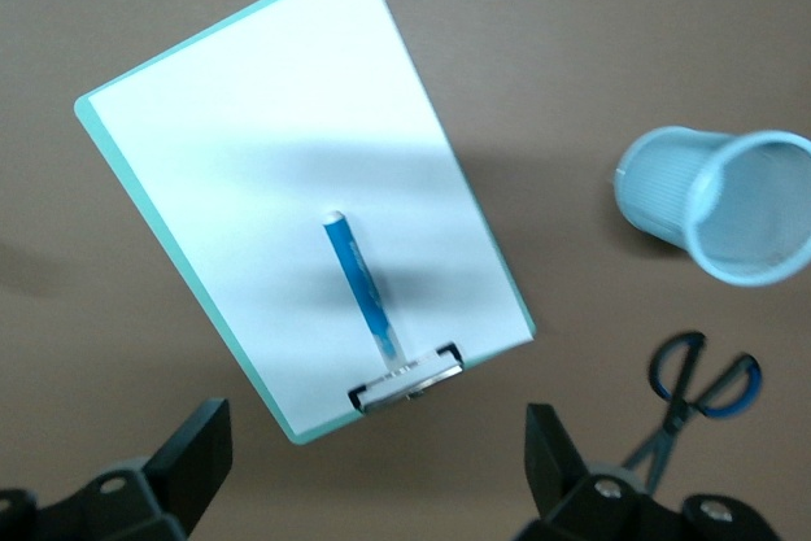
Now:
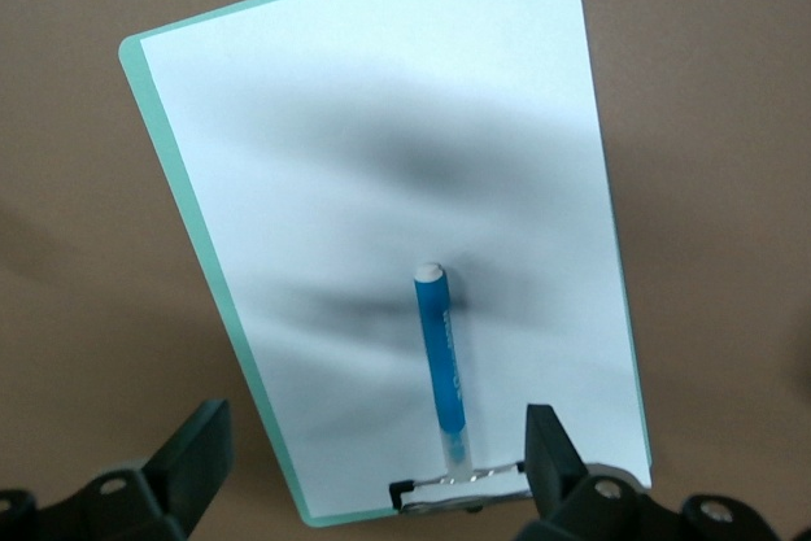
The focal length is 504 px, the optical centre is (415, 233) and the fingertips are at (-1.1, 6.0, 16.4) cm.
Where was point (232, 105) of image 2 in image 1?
[166, 132]
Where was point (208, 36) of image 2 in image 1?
[138, 87]
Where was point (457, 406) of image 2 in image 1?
[378, 311]
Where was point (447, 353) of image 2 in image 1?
[359, 272]
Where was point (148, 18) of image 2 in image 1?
[91, 82]
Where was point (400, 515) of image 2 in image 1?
[363, 416]
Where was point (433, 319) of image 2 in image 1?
[343, 249]
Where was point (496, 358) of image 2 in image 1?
[398, 271]
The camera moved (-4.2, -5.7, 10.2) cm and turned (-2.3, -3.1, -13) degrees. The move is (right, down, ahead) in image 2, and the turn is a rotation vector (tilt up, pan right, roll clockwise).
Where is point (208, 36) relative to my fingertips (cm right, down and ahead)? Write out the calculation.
Match in image 1: (138, 87)
Lens distortion: small, but there's too little parallax to triangulate reliably
Estimated depth ≈ 24.3 cm
Right of the camera ≈ -10.1 cm
Down from the camera ≈ -9.6 cm
From the fingertips = (right, down, depth) − fingertips = (-10.1, -9.6, 24.3) − (-1.1, 6.0, 16.4) = (-9.0, -15.6, 7.9) cm
Between the fingers? no
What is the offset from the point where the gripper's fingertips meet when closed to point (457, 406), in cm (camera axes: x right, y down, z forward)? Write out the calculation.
Match in image 1: (378, 311)
Lens distortion: small
Corrected for the turn = (378, 311) rotated by (2.3, 3.1, 13) degrees = (391, 283)
Parallax in y = 283 − 406 = -123 px
Pixels from centre = 283 − 233 = 50 px
Depth = (focal length × move down − pixels from centre × move ahead) / parallax = (504 × (-5.7) − 50 × 10.2) / (-123) = (-2872.8 − 510) / (-123) = -3382.8 / (-123) = 27.5 cm
Right of the camera = (x − centre x) × depth / focal length = (457 − 415) × 27.5 / 504 = 2.3 cm
Down from the camera = (y − centre y) × depth / focal length = (406 − 233) × 27.5 / 504 = 9.4 cm
From the fingertips = (right, down, depth) − fingertips = (2.3, 9.4, 27.5) − (-1.1, 6.0, 16.4) = (3.4, 3.4, 11.1) cm
Between the fingers? no
